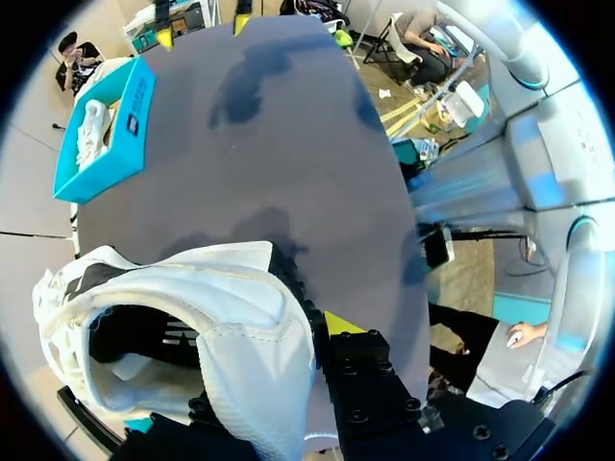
<question>quick check: the point at (439, 124) or the point at (361, 179) closer to cam? Reply in plain English.</question>
<answer>From the camera's viewpoint, the closer of the point at (439, 124) and the point at (361, 179) is the point at (361, 179).</answer>
<question>Tell me: the point at (379, 133) or the point at (133, 191), which is nearer the camera? Reply in plain English.</question>
<answer>In the comparison between the point at (379, 133) and the point at (133, 191), the closer to the camera is the point at (133, 191).</answer>
<question>Tell me if the point at (186, 95) is farther away than the point at (448, 206). Return a boolean.</question>
<answer>false</answer>
<question>Can you tell how far the point at (401, 178) is from the camera (inches)? Reply in plain English.</question>
<answer>Measured from the camera, the point at (401, 178) is 18.6 in away.</answer>
<question>Not the pixel distance, the real one: how far is the point at (401, 178) from the point at (379, 133) (inches)? Reply in plain English.</question>
<answer>As the crow flies, the point at (401, 178) to the point at (379, 133) is 5.3 in.</answer>
<question>Tell me how far it is between the point at (361, 179) and the point at (186, 95). [inches] Reply in plain English.</question>
<answer>The 3D distance between the point at (361, 179) and the point at (186, 95) comes to 21.1 in.</answer>
<question>How far does the point at (448, 206) sit from the point at (439, 124) (inches)? Reply in plain English.</question>
<answer>The point at (439, 124) and the point at (448, 206) are 48.6 in apart.</answer>
